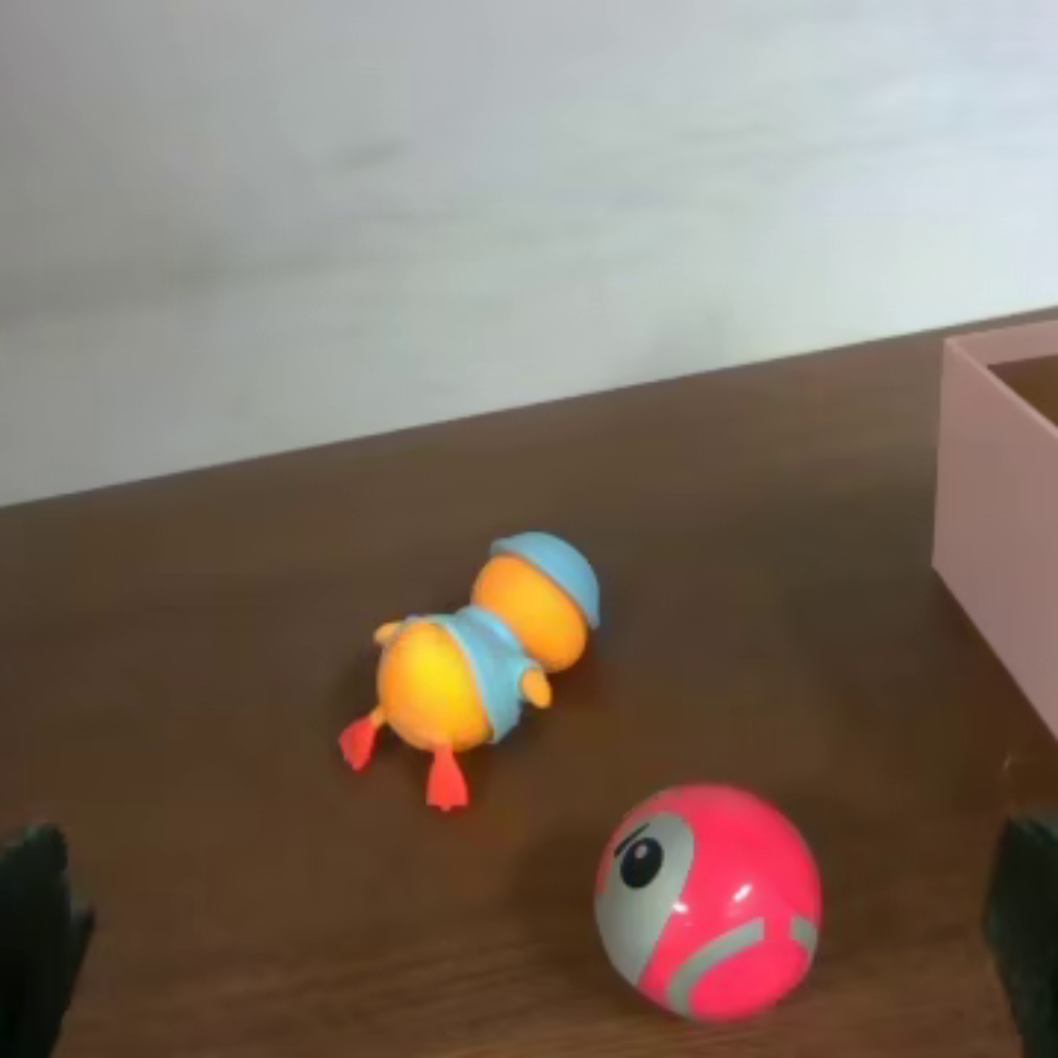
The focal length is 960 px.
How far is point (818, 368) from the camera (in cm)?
60.1
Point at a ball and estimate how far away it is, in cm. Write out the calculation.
Position in the image: (706, 891)
Opposite edges: (598, 902), (818, 902)
Apparent size = 818 - 598 = 220 px
Physical size ≈ 5.4 cm
Depth = focal length · physical size / apparent size = 960 · 5.4 / 220 = 23.6 cm
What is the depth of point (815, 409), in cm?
55.3
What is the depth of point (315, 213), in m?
0.56
